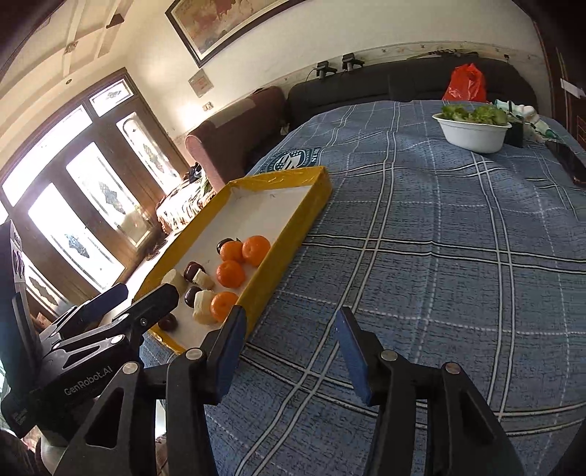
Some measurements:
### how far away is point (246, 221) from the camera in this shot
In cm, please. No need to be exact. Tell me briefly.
38 cm from the camera.

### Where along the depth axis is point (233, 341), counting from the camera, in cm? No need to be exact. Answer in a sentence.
It's roughly 9 cm from the lens.

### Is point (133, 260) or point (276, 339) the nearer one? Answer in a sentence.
Point (276, 339) is nearer.

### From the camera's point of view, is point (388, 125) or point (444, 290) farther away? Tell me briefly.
Point (388, 125).

